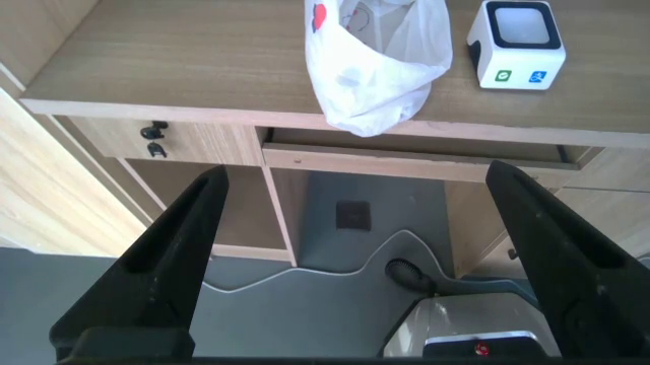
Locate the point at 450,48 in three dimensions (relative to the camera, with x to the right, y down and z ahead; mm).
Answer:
(174, -192, 453)

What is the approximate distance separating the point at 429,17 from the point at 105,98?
48.2cm

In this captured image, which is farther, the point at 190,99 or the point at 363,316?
the point at 363,316

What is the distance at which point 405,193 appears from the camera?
119.2 cm

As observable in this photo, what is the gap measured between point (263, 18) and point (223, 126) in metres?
0.211

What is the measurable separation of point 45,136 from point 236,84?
0.329m

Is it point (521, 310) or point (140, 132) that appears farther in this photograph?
point (521, 310)

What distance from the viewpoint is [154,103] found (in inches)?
18.01

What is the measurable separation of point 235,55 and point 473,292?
929 millimetres

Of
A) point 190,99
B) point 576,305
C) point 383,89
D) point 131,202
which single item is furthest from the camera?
point 131,202

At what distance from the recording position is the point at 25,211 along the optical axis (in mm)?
781

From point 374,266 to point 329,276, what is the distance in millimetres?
144

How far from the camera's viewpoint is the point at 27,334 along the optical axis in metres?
0.988

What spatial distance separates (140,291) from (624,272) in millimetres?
112

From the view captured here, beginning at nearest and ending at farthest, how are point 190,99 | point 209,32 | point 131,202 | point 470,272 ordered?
point 190,99 → point 209,32 → point 131,202 → point 470,272

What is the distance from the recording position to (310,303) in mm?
1002

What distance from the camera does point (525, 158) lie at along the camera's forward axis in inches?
21.26

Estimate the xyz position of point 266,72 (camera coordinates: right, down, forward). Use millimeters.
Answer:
(-81, -171, 490)

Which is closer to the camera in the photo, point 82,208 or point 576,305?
point 576,305

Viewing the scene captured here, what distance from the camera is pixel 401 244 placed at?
3.583 ft

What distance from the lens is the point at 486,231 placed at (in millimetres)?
822

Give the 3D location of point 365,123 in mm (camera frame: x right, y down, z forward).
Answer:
(51, -79, 401)

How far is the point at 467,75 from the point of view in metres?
0.483
